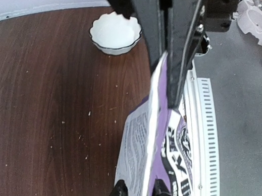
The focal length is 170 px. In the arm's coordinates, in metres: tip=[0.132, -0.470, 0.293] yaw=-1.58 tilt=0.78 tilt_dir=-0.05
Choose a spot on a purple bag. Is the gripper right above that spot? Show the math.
Purple bag: pixel (160, 109)
Where the gripper would land: (135, 167)
Gap right in the image ≈ 0.009 m
Gap up in the image ≈ 0.041 m
Image right, in the arm's axes = (cos(yaw), sin(yaw)) = (cos(-1.58), sin(-1.58)) = (-0.009, -1.000)
Image up, in the arm's axes = (-sin(yaw), cos(yaw)) = (1.000, -0.009)
Move = gap right * image right + gap up * image up = 0.009 * (-0.009, -1.000) + 0.041 * (1.000, -0.009) = (0.041, -0.009) m
Goal = tip + move = (0.132, -0.470) + (0.041, -0.009) = (0.173, -0.479) m
Distance to move = sqrt(0.041^2 + (-0.009)^2) = 0.042 m
Lined up (within 0.02 m)? 0.042 >= 0.02, so no
